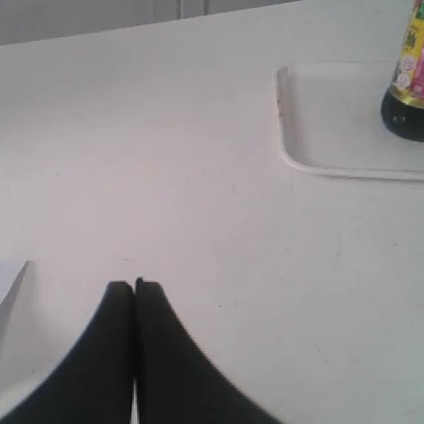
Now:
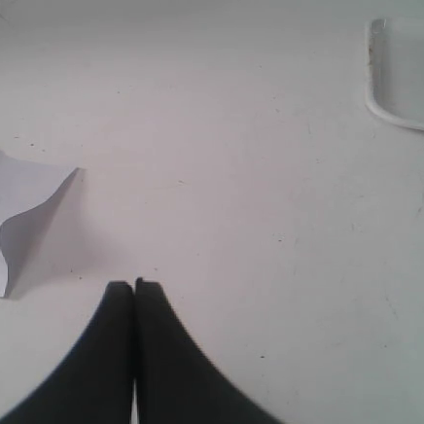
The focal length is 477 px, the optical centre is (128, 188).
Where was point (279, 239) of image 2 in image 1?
[217, 305]
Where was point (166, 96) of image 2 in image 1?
[103, 172]
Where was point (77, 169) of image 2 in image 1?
[27, 263]
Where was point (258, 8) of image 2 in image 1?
[177, 69]
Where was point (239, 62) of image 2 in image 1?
[166, 127]
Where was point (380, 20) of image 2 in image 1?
[285, 69]
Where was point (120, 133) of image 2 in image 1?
[63, 218]
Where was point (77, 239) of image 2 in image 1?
[34, 337]
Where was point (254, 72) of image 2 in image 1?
[180, 136]
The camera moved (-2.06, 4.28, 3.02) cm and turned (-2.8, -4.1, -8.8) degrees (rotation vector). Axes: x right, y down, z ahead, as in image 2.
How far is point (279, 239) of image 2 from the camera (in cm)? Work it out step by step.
Match in image 1: (217, 305)
Lens distortion: small
Without the rotation = (217, 305) rotated by (2.8, 4.1, 8.8) degrees = (234, 297)
Disparity in y = 297 - 239 = 58 px
Pixels from centre = 297 - 188 = 109 px
Depth = (focal length * move down - pixels from centre * move ahead) / disparity = (477 * 4.28 - 109 * 3.02) / 58 = (2041.56 - 329.18) / 58 = 1712.38 / 58 = 29.5 cm
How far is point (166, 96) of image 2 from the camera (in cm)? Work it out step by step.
Match in image 1: (103, 172)
Lens distortion: small
Without the rotation = (103, 172) rotated by (2.8, 4.1, 8.8) degrees = (142, 148)
Disparity in y = 148 - 96 = 52 px
Pixels from centre = 148 - 188 = -40 px
Depth = (focal length * move down - pixels from centre * move ahead) / disparity = (477 * 4.28 - (-40) * 3.02) / 52 = (2041.56 - (-120.8)) / 52 = 2162.36 / 52 = 41.6 cm
